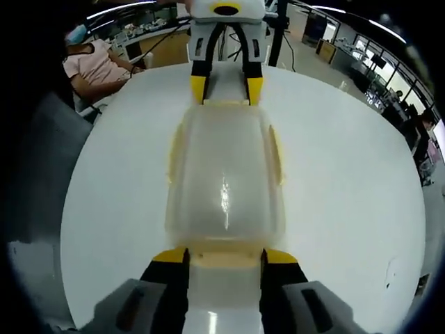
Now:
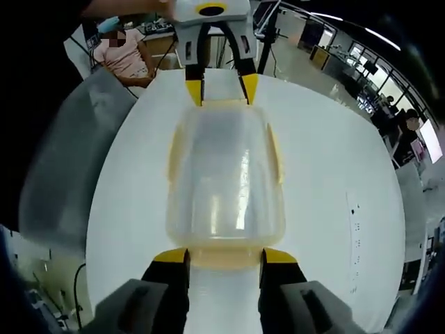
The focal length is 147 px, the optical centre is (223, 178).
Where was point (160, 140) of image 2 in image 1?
[105, 223]
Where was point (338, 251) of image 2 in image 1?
out of view
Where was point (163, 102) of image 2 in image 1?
[116, 134]
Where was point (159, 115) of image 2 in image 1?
[107, 164]
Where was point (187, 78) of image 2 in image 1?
moved
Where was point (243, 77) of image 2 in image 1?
moved
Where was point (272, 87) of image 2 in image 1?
[300, 89]
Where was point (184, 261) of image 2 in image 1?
on the gripper
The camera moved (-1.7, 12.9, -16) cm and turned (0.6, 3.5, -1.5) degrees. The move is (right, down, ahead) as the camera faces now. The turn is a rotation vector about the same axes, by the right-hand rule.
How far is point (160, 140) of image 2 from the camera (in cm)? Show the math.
Match in image 1: (105, 223)
Lens distortion: too large to triangulate
Estimated depth ≈ 27.6 cm
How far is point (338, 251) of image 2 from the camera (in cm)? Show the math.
Match in image 1: out of view, so can't triangulate
Estimated depth ≈ 20.9 cm
